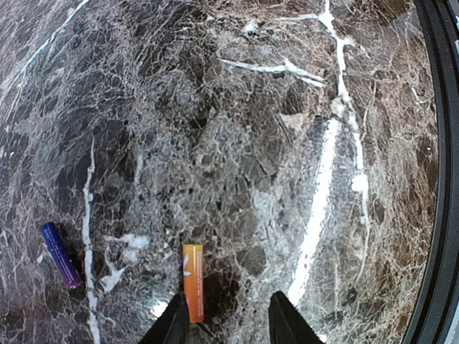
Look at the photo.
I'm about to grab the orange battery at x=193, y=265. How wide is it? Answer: It's about 1.0 cm across.
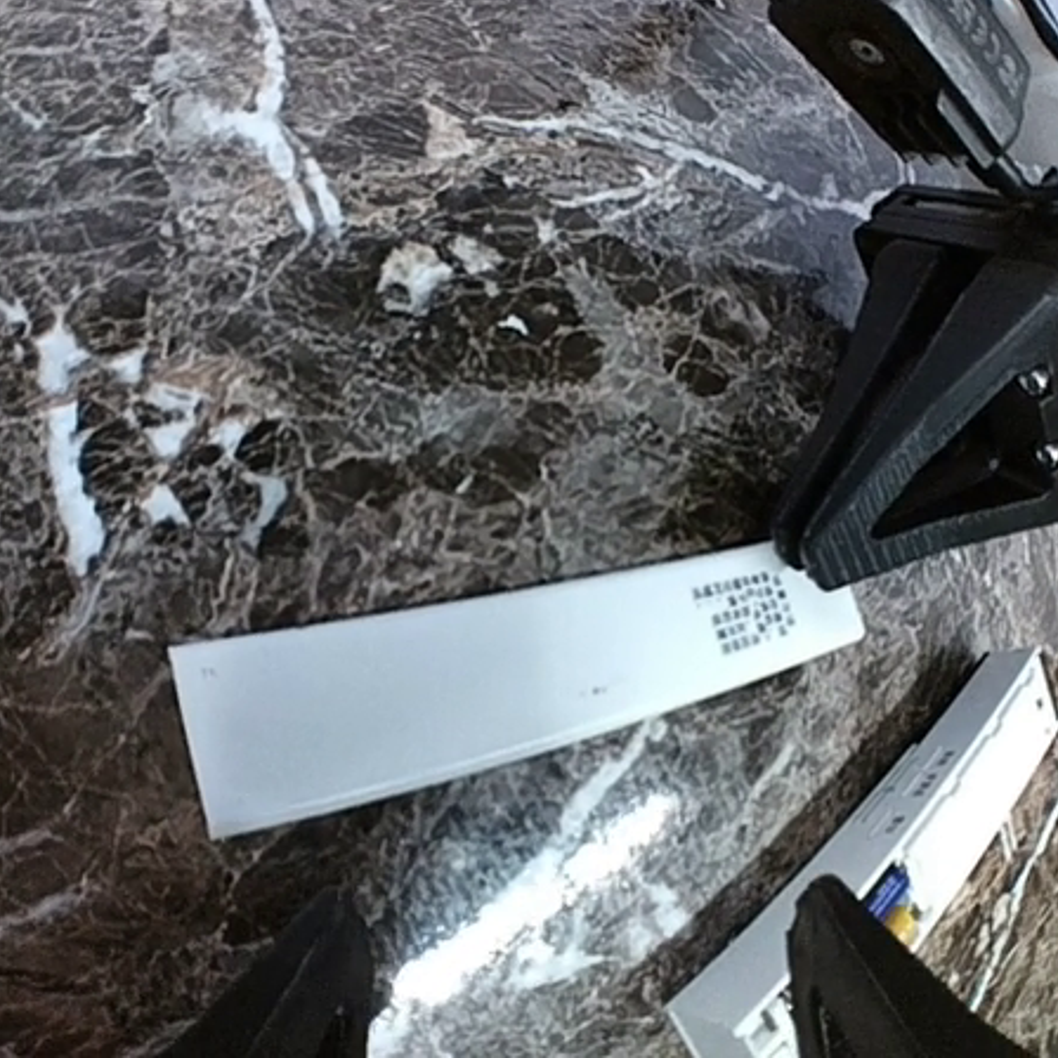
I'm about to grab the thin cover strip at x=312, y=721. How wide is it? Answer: It's about 2.8 cm across.
